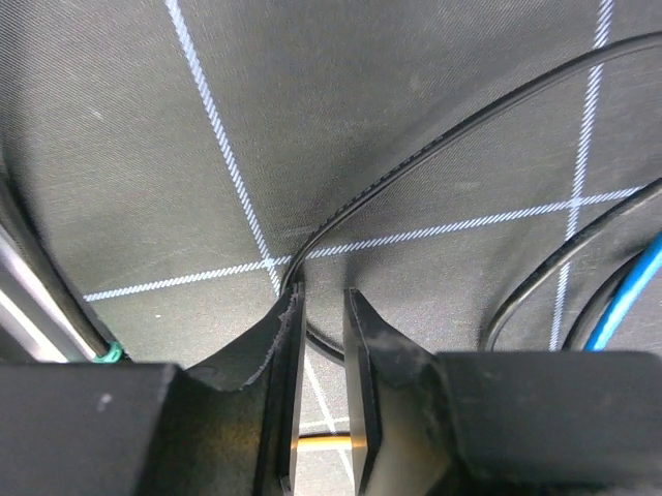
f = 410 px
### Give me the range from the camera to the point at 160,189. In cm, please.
12.9cm or so.

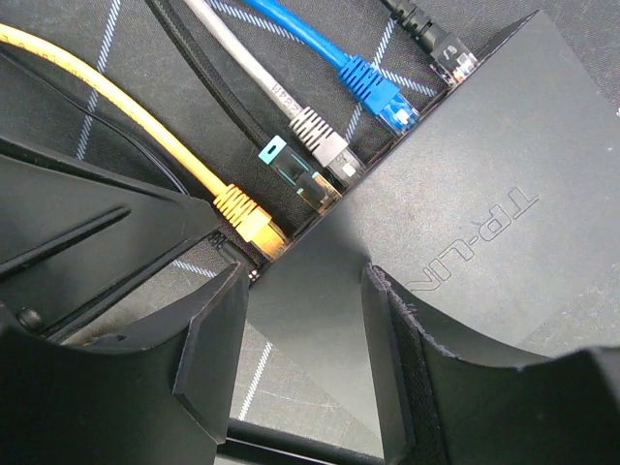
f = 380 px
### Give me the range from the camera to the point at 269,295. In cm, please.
15.3cm or so.

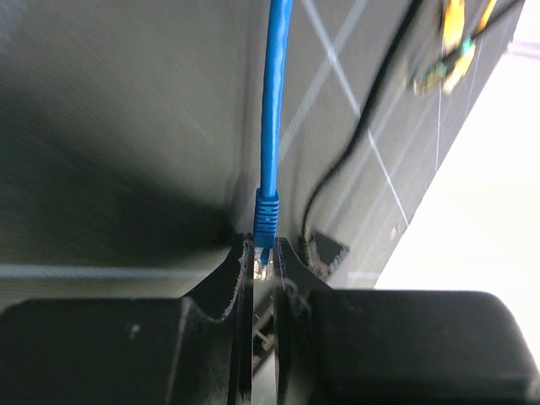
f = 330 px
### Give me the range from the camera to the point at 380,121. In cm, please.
23.1cm or so.

